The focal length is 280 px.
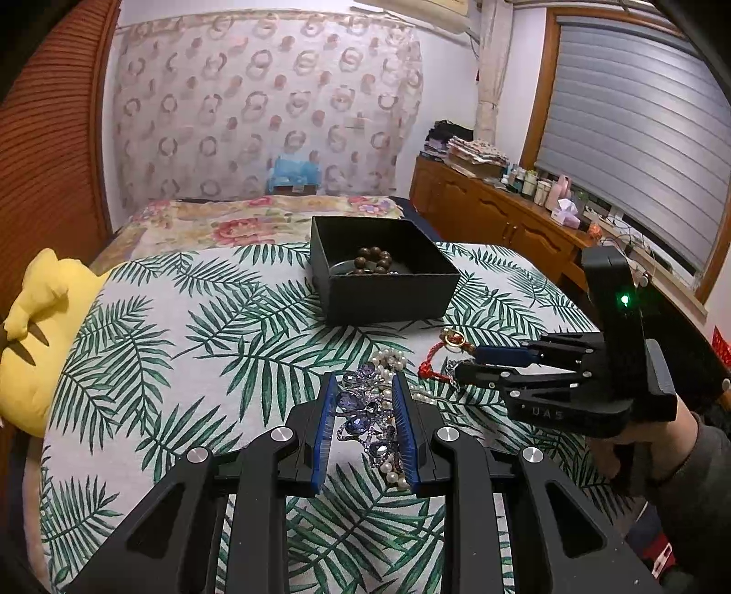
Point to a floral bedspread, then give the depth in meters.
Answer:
(256, 220), 1.105 meters

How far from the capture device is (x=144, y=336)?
0.202 metres

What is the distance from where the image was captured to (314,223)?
29.6 cm

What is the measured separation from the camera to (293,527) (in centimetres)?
12.3

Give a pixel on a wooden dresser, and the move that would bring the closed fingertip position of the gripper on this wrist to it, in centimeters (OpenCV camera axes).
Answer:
[494, 215], offset (74.9, -59.1, 131.5)

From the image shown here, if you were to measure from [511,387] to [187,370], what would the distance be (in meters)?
0.243

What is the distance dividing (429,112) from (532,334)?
2.240m

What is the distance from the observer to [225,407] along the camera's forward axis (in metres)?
0.175

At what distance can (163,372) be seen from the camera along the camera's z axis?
181 mm

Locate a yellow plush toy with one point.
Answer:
[32, 329]

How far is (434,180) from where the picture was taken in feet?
6.320

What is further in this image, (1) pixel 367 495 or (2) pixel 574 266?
(2) pixel 574 266

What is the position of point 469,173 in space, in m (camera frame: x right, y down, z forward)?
(0.682, -0.897, 1.584)

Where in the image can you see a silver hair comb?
(361, 411)

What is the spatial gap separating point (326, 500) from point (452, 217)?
192.9 centimetres

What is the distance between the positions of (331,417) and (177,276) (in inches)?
11.30

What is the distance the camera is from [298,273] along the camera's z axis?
31.6cm

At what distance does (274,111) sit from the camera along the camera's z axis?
4.948 feet

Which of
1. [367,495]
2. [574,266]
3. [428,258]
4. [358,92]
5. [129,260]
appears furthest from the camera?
[358,92]

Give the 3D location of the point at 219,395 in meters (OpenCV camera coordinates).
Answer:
(-0.107, 0.062, 0.181)

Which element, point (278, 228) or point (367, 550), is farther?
point (278, 228)
